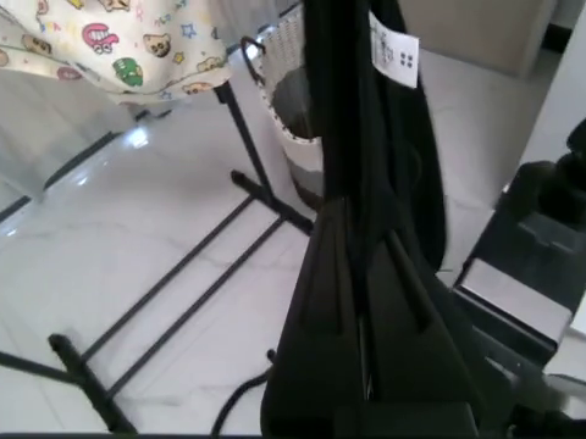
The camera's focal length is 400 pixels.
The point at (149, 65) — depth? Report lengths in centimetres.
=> 66.2 centimetres
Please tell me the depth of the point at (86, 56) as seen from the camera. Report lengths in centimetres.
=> 65.0 centimetres
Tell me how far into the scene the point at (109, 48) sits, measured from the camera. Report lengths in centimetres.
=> 64.4 centimetres
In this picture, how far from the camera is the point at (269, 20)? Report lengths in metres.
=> 1.816 metres
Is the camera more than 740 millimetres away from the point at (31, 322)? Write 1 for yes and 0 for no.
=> 1
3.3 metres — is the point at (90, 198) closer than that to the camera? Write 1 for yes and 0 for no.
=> 1
